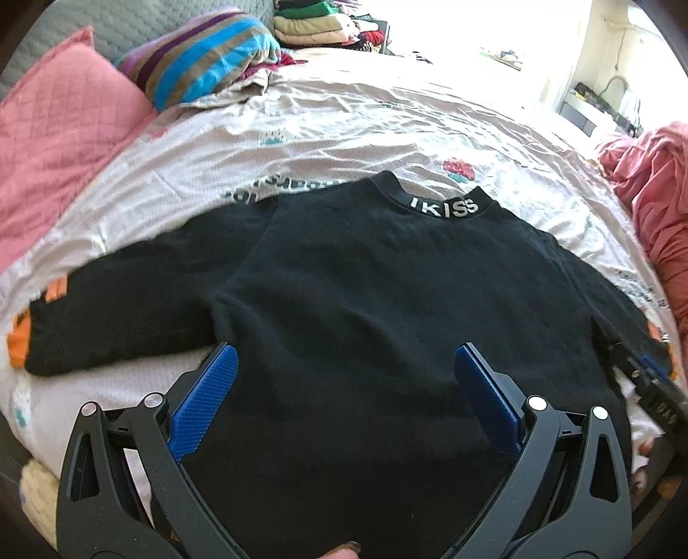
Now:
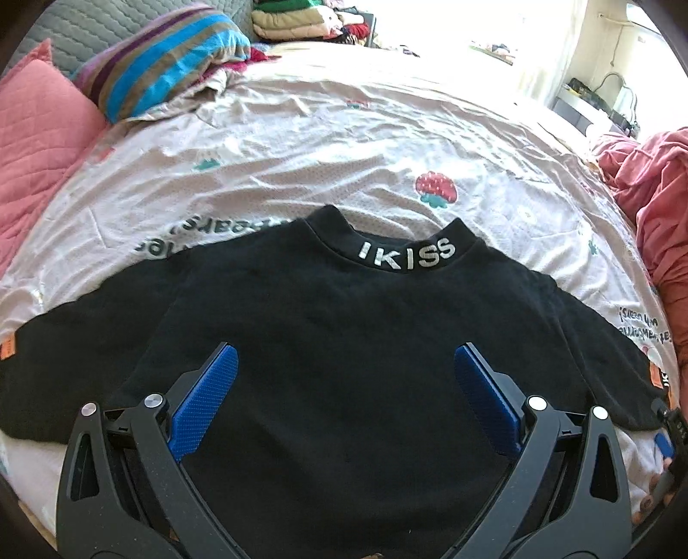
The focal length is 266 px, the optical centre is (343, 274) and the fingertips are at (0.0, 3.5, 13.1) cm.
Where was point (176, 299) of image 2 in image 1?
[271, 226]
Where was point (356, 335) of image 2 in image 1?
[415, 253]
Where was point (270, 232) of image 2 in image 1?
[346, 185]
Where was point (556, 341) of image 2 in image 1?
[561, 277]
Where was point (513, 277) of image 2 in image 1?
[522, 230]
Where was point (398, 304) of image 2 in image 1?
[442, 237]
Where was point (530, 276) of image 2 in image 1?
[536, 231]
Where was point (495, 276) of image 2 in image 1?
[508, 227]
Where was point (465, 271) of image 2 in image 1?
[486, 222]
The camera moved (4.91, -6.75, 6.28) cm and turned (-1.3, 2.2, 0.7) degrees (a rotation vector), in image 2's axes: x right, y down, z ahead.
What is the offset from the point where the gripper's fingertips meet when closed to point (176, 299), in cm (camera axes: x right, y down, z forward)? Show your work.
Same point in image 1: (271, 226)
Lens distortion: too large to triangulate
Depth by eye ≈ 17.0 cm
Right of the camera ≈ -12.5 cm
Down from the camera ≈ 1.9 cm
Offset = (right, down, depth) − fingertips = (-12.5, 1.9, 17.0) − (0.0, 3.5, 13.1) = (-12.5, -1.6, 3.9) cm
Between the fingers? no
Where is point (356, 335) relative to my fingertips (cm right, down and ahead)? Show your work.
Same point in image 1: (415, 253)
Lens distortion: small
With the camera's turn undone = (415, 253) rotated by (1.3, -2.2, -0.7) degrees = (404, 246)
Disparity in y = 246 − 335 = -89 px
Pixels from centre = 246 − 274 = -28 px
Depth = (focal length × move down − pixels from centre × move ahead) / disparity = (266 × (-6.75) − (-28) × 6.28) / (-89) = (-1795.5 − (-175.84)) / (-89) = -1619.66 / (-89) = 18.2 cm
Right of the camera = (x − centre x) × depth / focal length = (356 − 343) × 18.2 / 266 = 0.9 cm
Down from the camera = (y − centre y) × depth / focal length = (335 − 274) × 18.2 / 266 = 4.2 cm
Offset = (right, down, depth) − fingertips = (0.9, 4.2, 18.2) − (0.0, 3.5, 13.1) = (0.9, 0.7, 5.1) cm
Between the fingers? no
